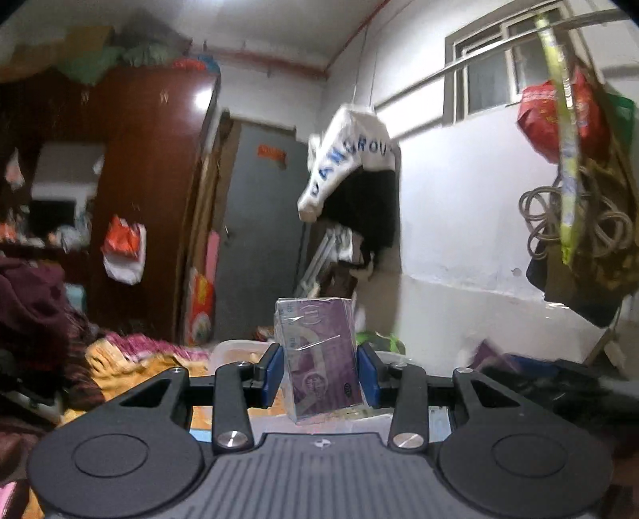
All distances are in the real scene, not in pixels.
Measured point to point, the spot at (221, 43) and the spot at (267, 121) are one hundred six centimetres apart.
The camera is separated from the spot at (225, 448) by six centimetres.
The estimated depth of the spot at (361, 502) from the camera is four centimetres.
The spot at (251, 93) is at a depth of two hundred fifty-three centimetres.
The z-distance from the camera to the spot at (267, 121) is two hundred sixty-three centimetres.
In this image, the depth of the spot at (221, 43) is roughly two hundred seventeen centimetres.
